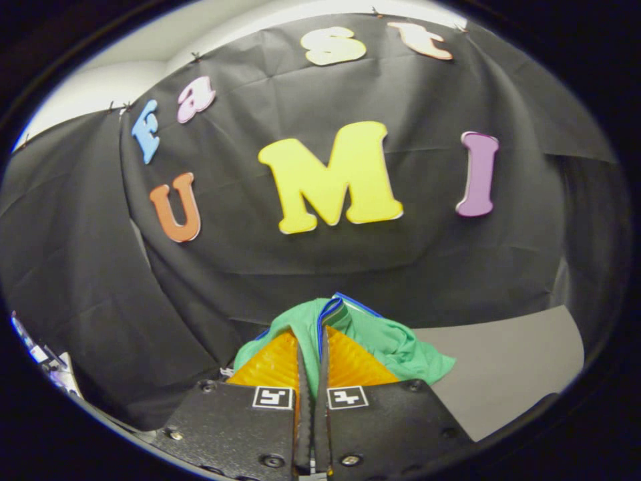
Input: Between the spot at pixel (437, 251) and the spot at pixel (169, 240), which is nearer the lens?
Output: the spot at pixel (437, 251)
Input: For the log: distance between the spot at pixel (390, 172) and the spot at pixel (281, 376), in meters? A rough figure will do.
Output: 0.58 m
Input: Need depth of the spot at pixel (281, 376) from the camera. Measure in meters. A rough figure will do.
Output: 0.08 m
Input: Distance of the spot at pixel (339, 339) from the lens, in meters? A rough figure will do.
Output: 0.12 m
Input: Give me the depth of the spot at pixel (259, 113). Measure in meters. A rough figure will do.
Output: 0.52 m
